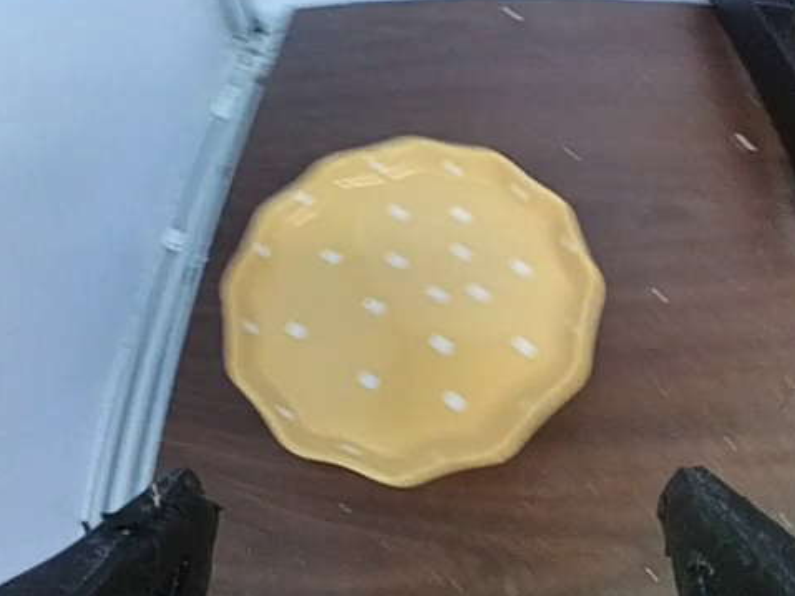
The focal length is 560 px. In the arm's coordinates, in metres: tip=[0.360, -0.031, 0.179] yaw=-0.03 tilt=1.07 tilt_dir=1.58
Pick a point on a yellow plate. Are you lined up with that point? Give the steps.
Yellow plate: pixel (415, 293)
Spot straight below the gripper: (470, 546)
Offset right in the picture ≈ -0.026 m
Offset up in the picture ≈ 0.130 m
Picture right, in the arm's axes = (cos(yaw), sin(yaw)) = (cos(-0.03), sin(-0.03)) = (1.000, -0.030)
Picture up, in the arm's axes = (-sin(yaw), cos(yaw)) = (0.030, 1.000)
Move = offset right · picture right + offset up · picture up = -0.026 · (1.000, -0.030) + 0.130 · (0.030, 1.000) = (-0.022, 0.131) m
Goal = tip + move = (0.360, -0.031) + (-0.022, 0.131) = (0.338, 0.100) m
Distance to move = √((-0.022)² + 0.131²) = 0.133 m
Lined up (within 0.02 m)? 0.133 ≥ 0.02, so no
